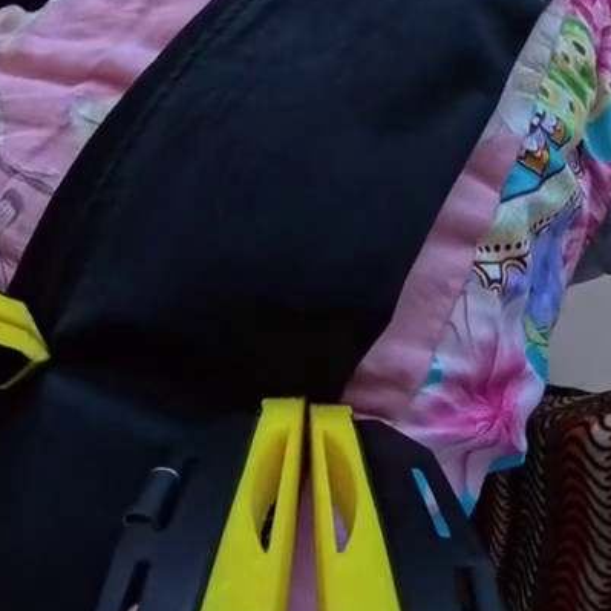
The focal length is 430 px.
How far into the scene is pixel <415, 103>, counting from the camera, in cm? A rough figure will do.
Around 17 cm
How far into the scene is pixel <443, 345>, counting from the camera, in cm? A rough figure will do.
Around 17 cm
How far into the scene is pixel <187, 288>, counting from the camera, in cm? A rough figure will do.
Around 15 cm
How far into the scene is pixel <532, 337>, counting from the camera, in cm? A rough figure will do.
Around 23 cm
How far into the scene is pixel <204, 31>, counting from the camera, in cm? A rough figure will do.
Around 17 cm
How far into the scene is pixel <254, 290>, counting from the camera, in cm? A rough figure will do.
Around 15 cm
